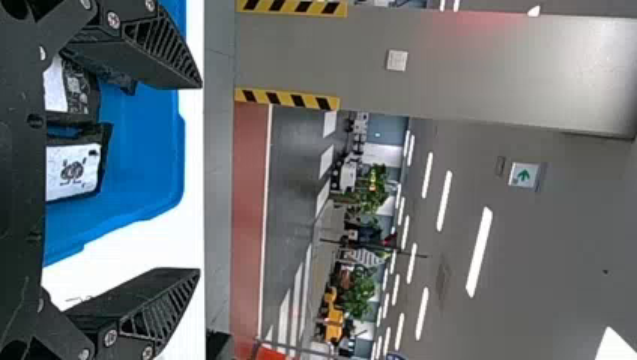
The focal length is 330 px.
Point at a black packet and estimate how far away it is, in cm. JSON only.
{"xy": [75, 144], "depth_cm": 31.4}
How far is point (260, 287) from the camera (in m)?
3.813
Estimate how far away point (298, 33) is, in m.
2.266
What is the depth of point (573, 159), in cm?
260.6
